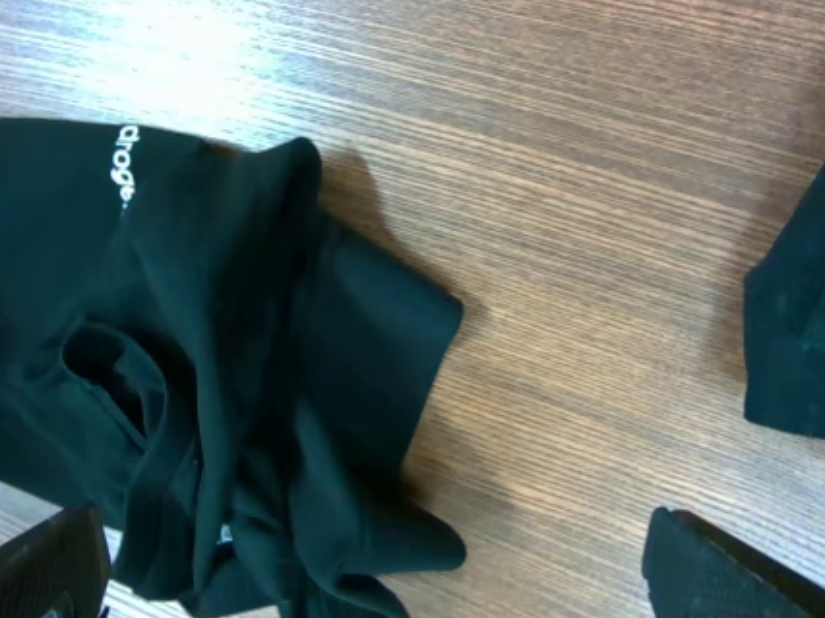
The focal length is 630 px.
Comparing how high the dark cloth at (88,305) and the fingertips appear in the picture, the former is higher.
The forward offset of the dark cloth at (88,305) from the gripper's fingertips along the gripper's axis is 8.1 inches.
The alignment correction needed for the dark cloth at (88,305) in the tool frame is 5.9 inches to the left and 2.2 inches down.
